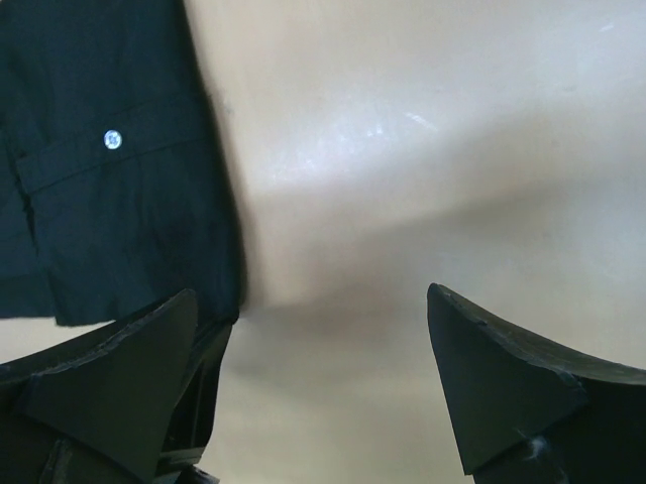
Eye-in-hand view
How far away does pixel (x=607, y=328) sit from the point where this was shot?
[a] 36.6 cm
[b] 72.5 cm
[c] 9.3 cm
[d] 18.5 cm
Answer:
d
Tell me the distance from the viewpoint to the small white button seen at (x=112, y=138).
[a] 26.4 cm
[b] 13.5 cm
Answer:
a
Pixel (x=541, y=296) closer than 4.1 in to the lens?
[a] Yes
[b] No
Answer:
b
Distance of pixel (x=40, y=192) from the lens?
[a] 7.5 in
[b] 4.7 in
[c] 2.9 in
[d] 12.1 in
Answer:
d
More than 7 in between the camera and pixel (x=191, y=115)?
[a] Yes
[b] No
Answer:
a
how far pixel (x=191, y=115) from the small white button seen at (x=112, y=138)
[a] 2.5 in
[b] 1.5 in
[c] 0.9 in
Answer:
a
